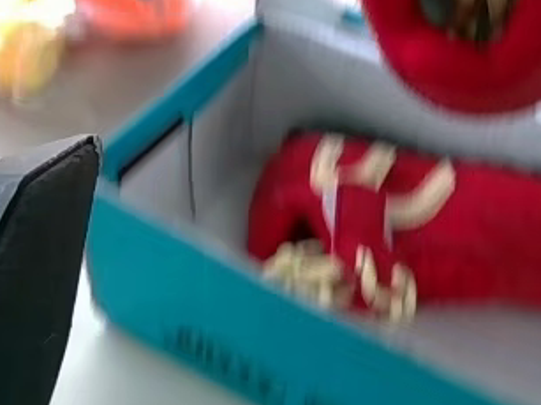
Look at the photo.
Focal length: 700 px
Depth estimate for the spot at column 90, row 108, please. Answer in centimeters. 36.8 centimeters, roughly.
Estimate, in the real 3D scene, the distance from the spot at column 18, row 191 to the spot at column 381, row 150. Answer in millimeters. Approximately 247 millimeters.
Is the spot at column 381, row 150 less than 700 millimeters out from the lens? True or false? true
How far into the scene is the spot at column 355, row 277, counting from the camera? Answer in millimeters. 276 millimeters or so.
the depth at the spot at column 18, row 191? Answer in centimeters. Close to 7.7 centimeters.
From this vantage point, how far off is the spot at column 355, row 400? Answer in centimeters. The depth is 23.1 centimeters.
